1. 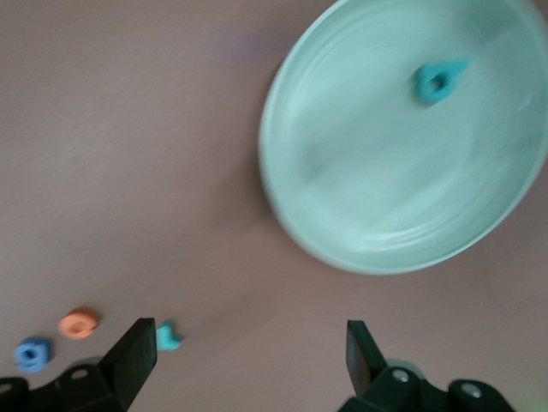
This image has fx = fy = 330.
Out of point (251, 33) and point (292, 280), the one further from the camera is point (292, 280).
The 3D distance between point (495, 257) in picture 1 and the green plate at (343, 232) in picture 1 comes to 148 mm.
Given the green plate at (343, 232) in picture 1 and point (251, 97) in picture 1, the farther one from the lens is the green plate at (343, 232) in picture 1.
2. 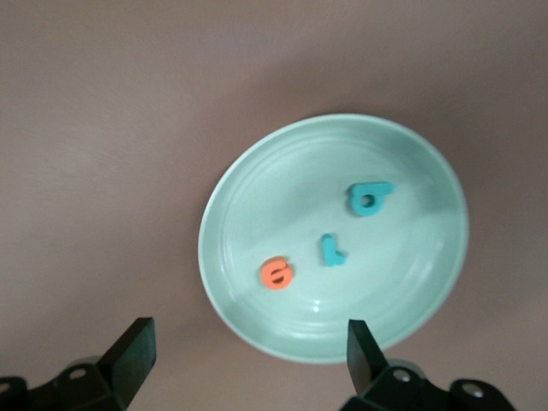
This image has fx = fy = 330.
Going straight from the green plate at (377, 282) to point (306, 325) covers 70 mm.
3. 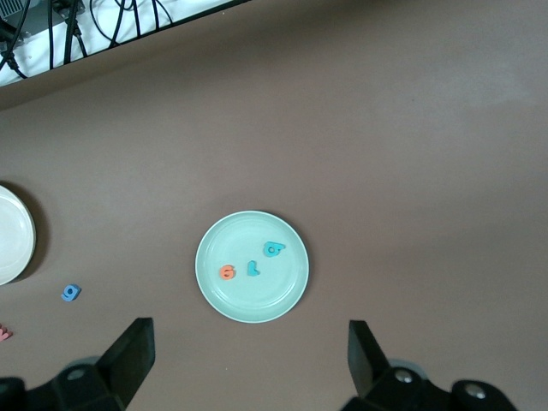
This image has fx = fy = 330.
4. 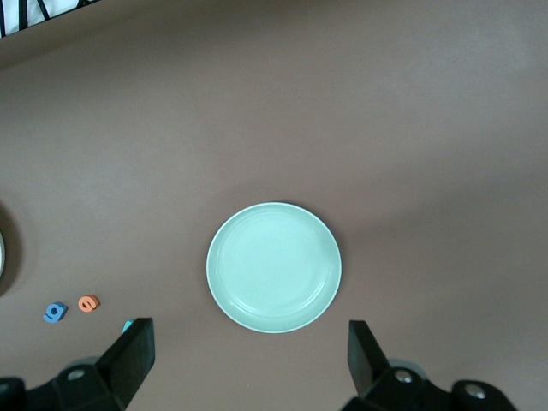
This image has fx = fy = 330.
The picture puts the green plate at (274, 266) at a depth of 508 mm.
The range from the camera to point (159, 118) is 486 mm.
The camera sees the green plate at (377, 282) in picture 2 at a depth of 278 mm.
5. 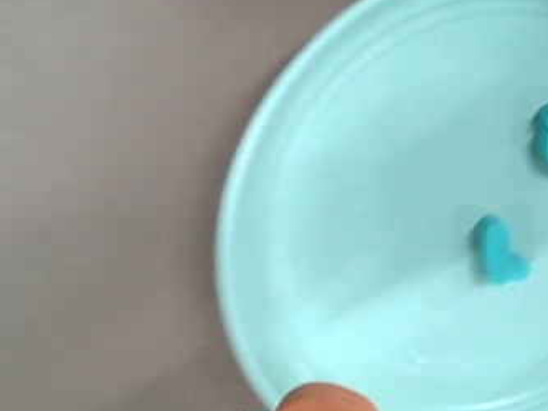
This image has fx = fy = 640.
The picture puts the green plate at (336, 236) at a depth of 223 mm.
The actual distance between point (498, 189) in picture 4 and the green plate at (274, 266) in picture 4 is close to 356 mm.
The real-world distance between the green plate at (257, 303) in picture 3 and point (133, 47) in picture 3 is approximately 509 mm.
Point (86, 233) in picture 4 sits 509 mm from the camera.
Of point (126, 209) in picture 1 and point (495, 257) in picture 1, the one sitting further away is point (495, 257) in picture 1.
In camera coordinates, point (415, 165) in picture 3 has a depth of 568 mm.
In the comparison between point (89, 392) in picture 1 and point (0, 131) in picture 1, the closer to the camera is point (89, 392) in picture 1.
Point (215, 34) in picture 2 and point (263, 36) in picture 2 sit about 31 mm from each other.
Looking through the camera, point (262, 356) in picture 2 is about 302 mm away.
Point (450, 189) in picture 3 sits 567 mm from the camera.
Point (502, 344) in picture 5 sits 242 mm from the camera.
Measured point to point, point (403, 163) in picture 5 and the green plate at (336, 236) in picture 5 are 35 mm apart.
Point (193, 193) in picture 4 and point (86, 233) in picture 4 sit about 179 mm from each other.
